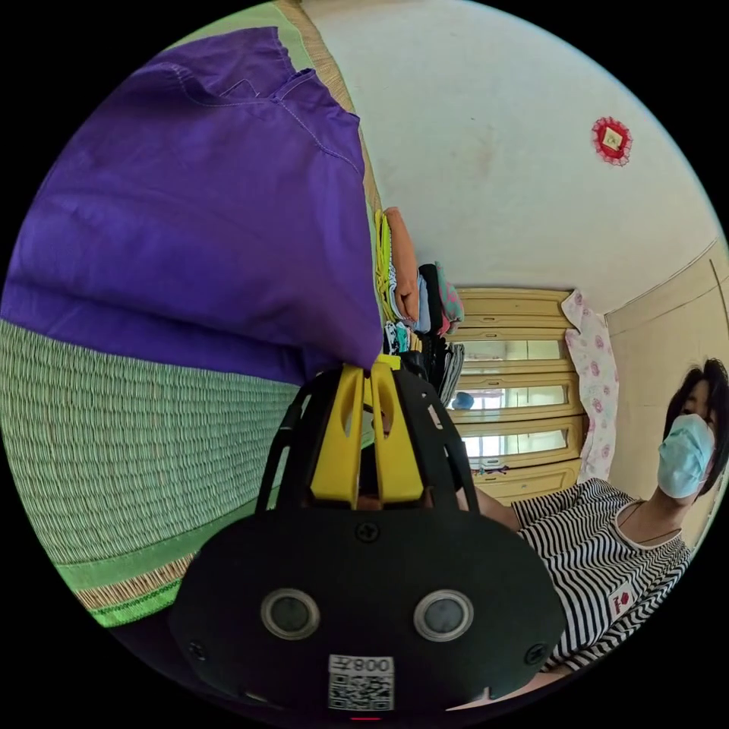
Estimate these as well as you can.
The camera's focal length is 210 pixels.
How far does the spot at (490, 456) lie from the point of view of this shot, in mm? 1394 mm
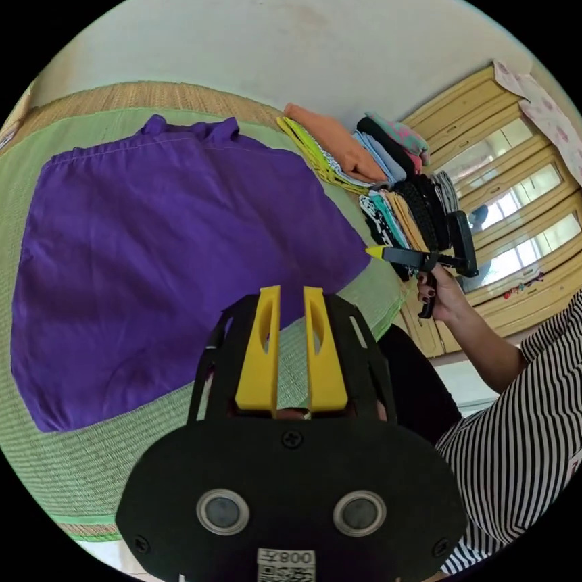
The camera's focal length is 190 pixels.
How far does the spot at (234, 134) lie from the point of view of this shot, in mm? 333 mm
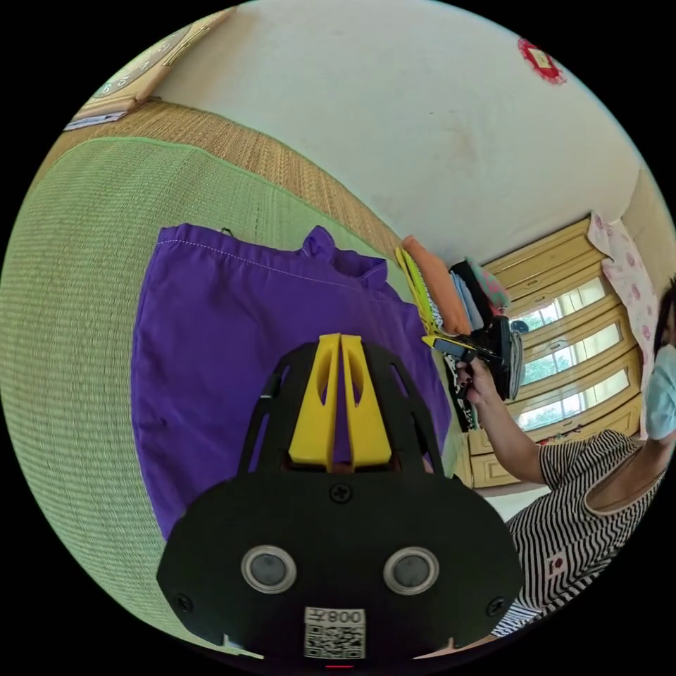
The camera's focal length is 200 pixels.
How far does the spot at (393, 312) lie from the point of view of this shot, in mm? 432 mm
